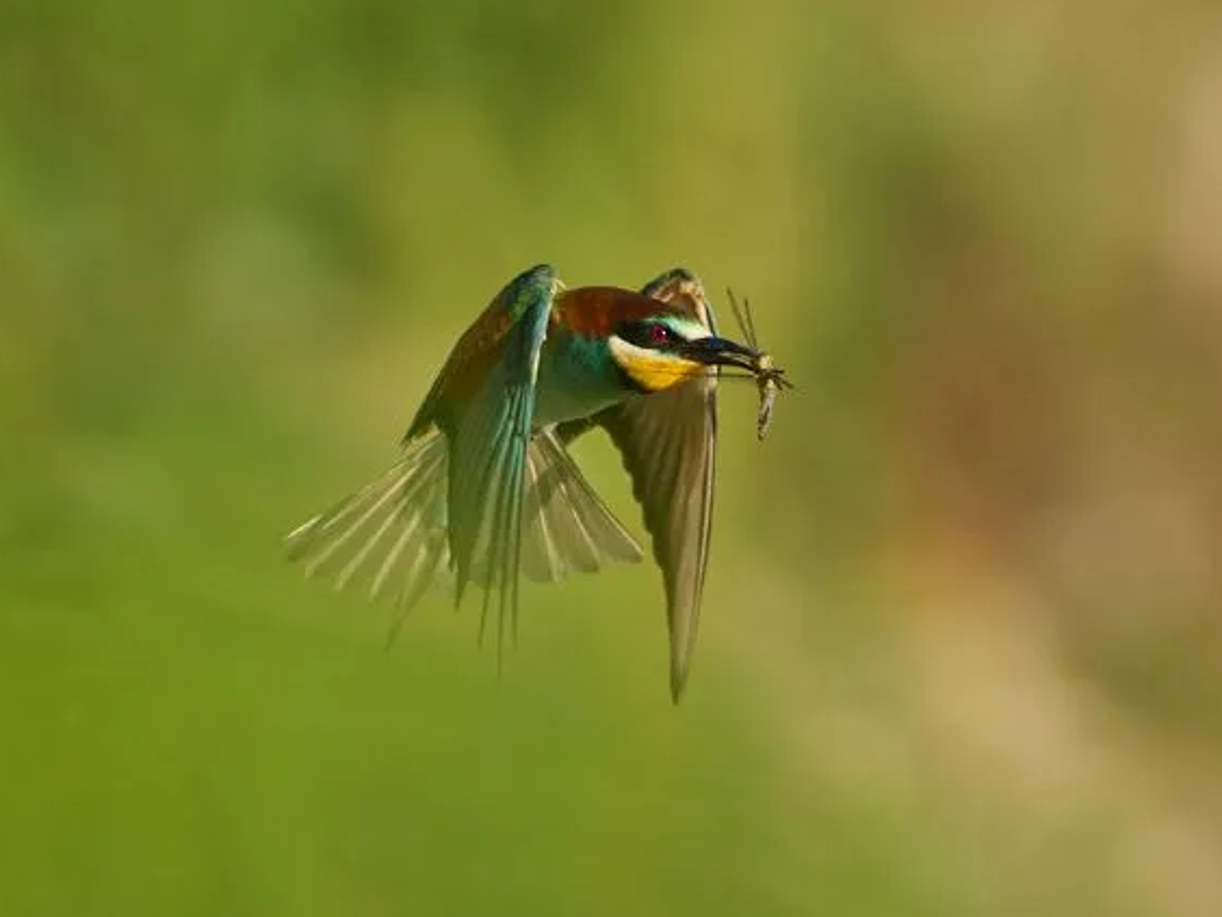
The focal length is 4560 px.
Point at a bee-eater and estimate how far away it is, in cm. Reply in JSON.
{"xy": [525, 465], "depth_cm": 174.0}
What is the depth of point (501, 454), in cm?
174.5
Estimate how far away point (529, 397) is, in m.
1.78
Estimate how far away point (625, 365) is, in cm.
178.7
